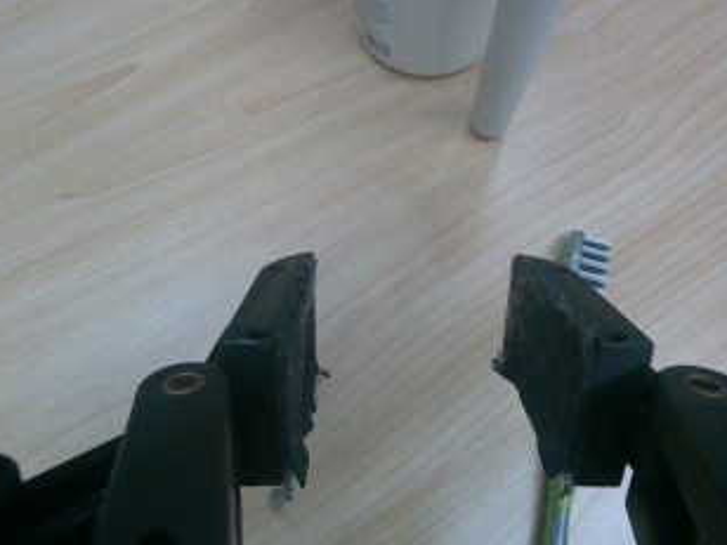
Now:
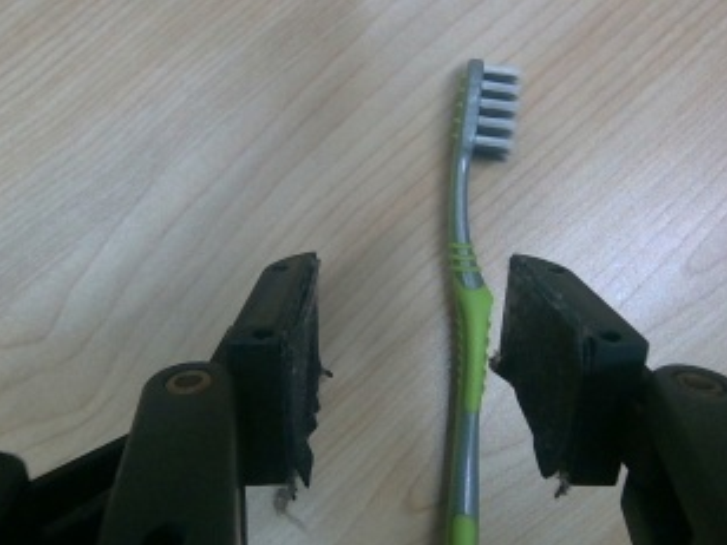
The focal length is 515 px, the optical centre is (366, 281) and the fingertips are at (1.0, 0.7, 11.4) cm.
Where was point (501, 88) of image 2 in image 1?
[597, 253]
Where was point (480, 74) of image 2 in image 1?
[581, 240]
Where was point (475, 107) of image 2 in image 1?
[577, 263]
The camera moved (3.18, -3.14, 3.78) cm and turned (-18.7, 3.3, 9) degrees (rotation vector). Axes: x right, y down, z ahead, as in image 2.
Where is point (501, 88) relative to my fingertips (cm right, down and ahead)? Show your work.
In image 1: (597, 253)
Lens distortion: small
Corrected for the turn = (597, 253) rotated by (18.7, -3.3, -9) degrees = (559, 41)
Disparity in x = 559 - 501 = 58 px
Pixels from centre = 559 - 366 = 193 px
Depth = (focal length · move right - pixels from centre · move ahead) / disparity = (515 · 3.18 - 193 · 3.78) / 58 = (1637.7 - 729.54) / 58 = 908.16 / 58 = 15.7 cm
Right of the camera = (x - centre x) · depth / focal length = (501 - 366) · 15.7 / 515 = 4.1 cm
Down from the camera = (y - centre y) · depth / focal length = (88 - 281) · 15.7 / 515 = -5.9 cm
Offset = (right, down, depth) - fingertips = (4.1, -5.9, 15.7) - (1.0, 0.7, 11.4) = (3.1, -6.6, 4.3) cm
Between the fingers? no
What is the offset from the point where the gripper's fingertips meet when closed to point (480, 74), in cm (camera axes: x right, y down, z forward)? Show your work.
In image 1: (581, 240)
Lens distortion: small
Corrected for the turn = (581, 240) rotated by (18.7, -3.3, -9) degrees = (542, 29)
Disparity in x = 542 - 480 = 62 px
Pixels from centre = 542 - 366 = 176 px
Depth = (focal length · move right - pixels from centre · move ahead) / disparity = (515 · 3.18 - 176 · 3.78) / 62 = (1637.7 - 665.28) / 62 = 972.42 / 62 = 15.7 cm
Right of the camera = (x - centre x) · depth / focal length = (480 - 366) · 15.7 / 515 = 3.5 cm
Down from the camera = (y - centre y) · depth / focal length = (74 - 281) · 15.7 / 515 = -6.3 cm
Offset = (right, down, depth) - fingertips = (3.5, -6.3, 15.7) - (1.0, 0.7, 11.4) = (2.5, -7.0, 4.3) cm
Between the fingers? no
